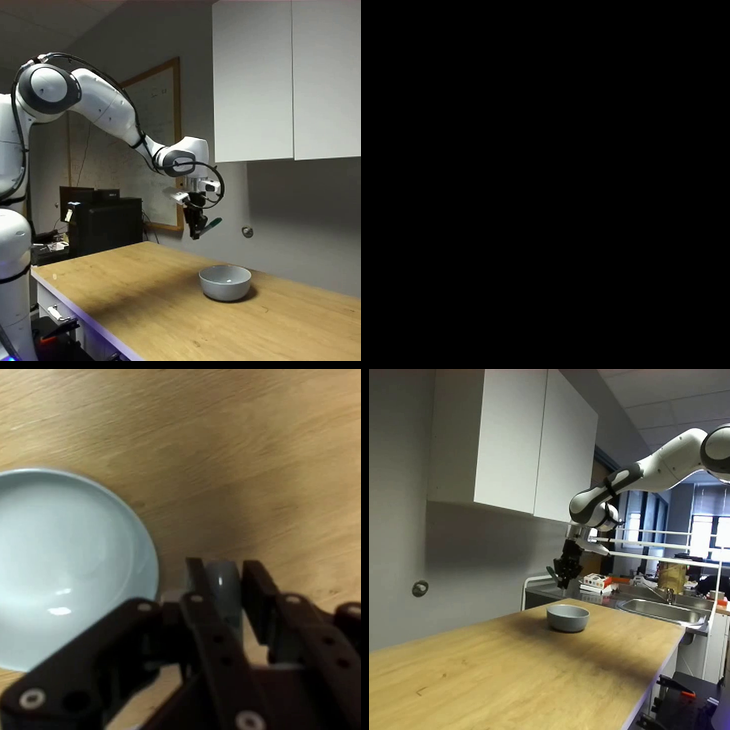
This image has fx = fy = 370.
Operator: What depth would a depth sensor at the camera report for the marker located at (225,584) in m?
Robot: 0.164m.
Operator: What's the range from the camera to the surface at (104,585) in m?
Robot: 0.352m.
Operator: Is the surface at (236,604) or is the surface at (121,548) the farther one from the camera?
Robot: The surface at (121,548).
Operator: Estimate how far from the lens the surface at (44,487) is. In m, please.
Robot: 0.304m.
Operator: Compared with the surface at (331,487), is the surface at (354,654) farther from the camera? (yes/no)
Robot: No.
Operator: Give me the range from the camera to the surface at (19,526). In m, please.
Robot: 0.316m.
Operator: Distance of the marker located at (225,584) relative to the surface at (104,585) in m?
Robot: 0.211m.
